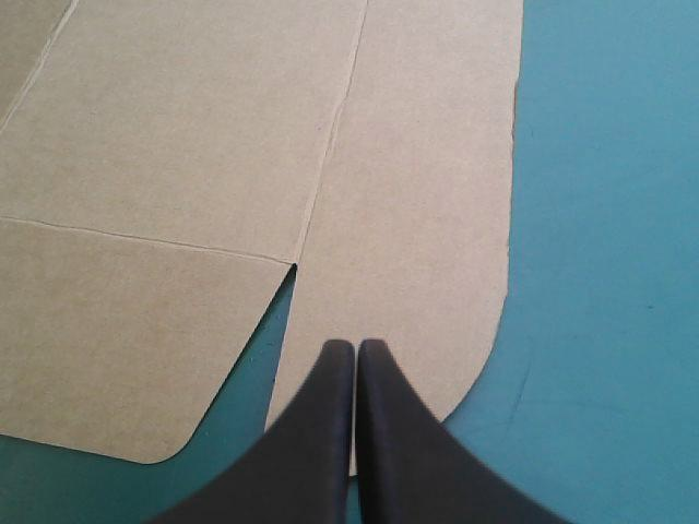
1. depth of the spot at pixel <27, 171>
Roughly 11.0in
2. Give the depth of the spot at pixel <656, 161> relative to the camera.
Roughly 10.6in
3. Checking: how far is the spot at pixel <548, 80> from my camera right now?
Roughly 11.6in
